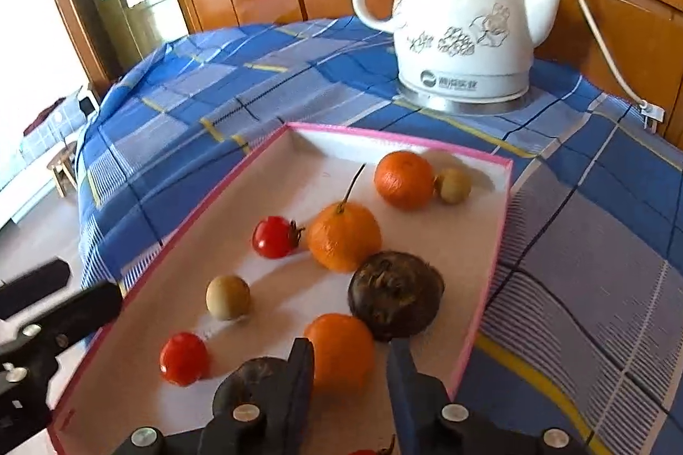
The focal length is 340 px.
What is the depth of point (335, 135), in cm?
25.9
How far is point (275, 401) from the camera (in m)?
0.083
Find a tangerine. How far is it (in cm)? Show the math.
Position in the image: (342, 347)
Edge pixels: (333, 313), (350, 391)
Size in pixels = sqrt((350 - 333)^2 + (391 - 313)^2) = 80 px
Actual size ≈ 3.6 cm
Depth = focal length * actual size / size in pixels = 340 * 3.6 / 80 = 15.3 cm
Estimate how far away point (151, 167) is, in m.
0.306
